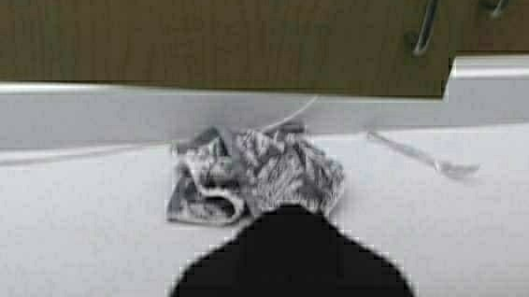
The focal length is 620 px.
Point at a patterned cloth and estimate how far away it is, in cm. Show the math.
Location: (234, 175)
Edge pixels: (175, 178), (342, 169)
Size in pixels = √((342 − 175)² + (178 − 169)²) = 167 px
True size ≈ 20.9 cm
Depth = focal length × true size / size in pixels = 620 × 20.9 / 167 = 77.6 cm
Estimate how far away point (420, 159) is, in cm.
87.8
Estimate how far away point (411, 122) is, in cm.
91.6
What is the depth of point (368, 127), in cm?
90.4
